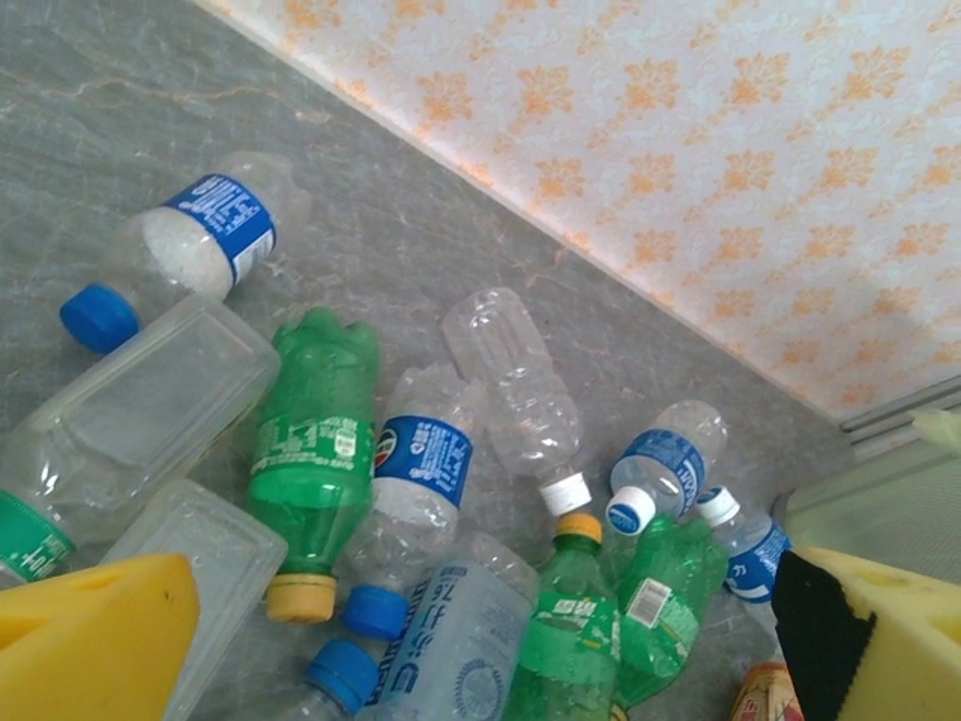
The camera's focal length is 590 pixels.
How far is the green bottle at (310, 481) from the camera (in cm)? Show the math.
True size: about 16.1 cm
Opposite edges: (304, 621), (319, 308)
Apparent size = sqrt((319 - 304)^2 + (621 - 308)^2) = 313 px
Depth = focal length * true size / apparent size = 590 * 16.1 / 313 = 30.3 cm
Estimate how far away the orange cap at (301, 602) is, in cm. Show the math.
True size: about 2.1 cm
Opposite edges: (301, 574), (301, 622)
Apparent size = 622 - 574 = 48 px
Depth = focal length * true size / apparent size = 590 * 2.1 / 48 = 25.8 cm
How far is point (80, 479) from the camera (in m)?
0.230
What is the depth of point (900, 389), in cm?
83.2
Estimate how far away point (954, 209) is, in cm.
60.5
